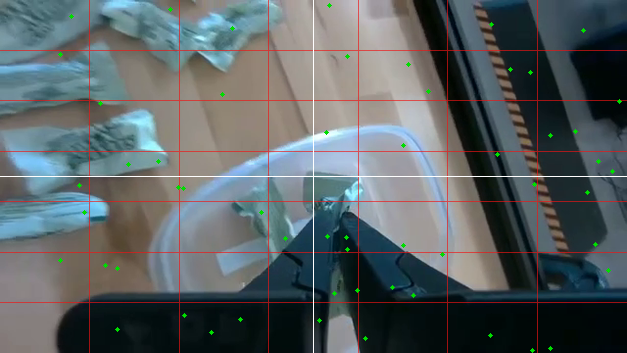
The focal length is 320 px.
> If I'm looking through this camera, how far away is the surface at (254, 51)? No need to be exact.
0.19 m
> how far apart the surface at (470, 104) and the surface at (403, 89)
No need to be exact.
0.06 m
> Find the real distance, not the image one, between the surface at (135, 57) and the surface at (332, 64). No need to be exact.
0.12 m
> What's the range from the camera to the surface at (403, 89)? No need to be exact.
0.23 m
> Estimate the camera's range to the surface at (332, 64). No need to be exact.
0.21 m
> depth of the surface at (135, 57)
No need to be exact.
0.16 m
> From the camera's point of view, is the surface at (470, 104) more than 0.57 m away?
no
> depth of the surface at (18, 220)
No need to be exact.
0.13 m
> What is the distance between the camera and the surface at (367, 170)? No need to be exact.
0.21 m
